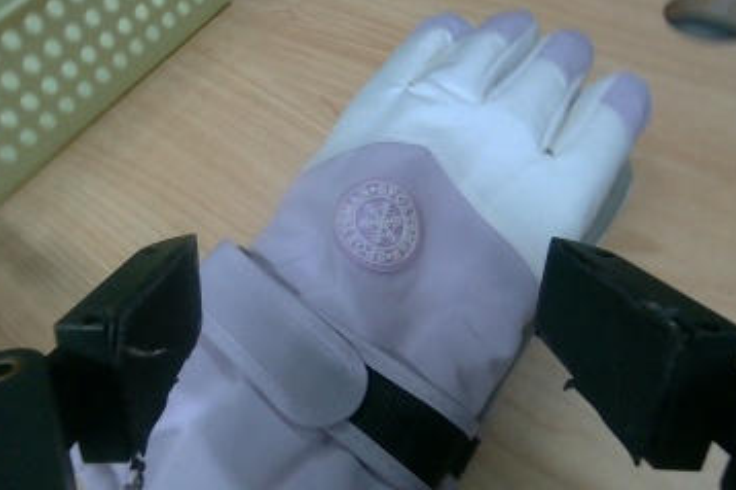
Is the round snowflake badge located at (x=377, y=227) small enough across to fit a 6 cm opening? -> yes
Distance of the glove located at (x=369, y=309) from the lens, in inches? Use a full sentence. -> The camera is separated from the glove located at (x=369, y=309) by 5.3 in.
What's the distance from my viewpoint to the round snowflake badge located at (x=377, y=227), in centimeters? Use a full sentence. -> The round snowflake badge located at (x=377, y=227) is at a depth of 13.9 cm.
